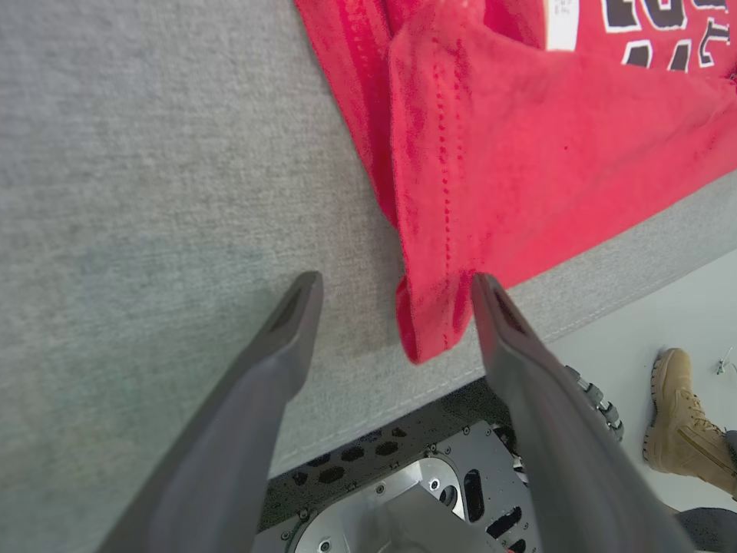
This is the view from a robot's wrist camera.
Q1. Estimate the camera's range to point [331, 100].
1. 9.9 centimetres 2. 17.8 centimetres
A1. 1.

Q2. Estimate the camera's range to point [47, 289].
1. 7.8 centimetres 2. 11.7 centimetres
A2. 1.

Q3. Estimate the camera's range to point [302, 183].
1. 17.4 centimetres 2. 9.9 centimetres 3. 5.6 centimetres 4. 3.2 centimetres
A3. 2.

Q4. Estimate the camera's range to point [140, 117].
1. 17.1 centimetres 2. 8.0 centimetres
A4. 2.

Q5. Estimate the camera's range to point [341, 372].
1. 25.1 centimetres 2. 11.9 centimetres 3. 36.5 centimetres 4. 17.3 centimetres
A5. 2.

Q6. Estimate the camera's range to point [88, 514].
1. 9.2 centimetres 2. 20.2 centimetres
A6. 1.

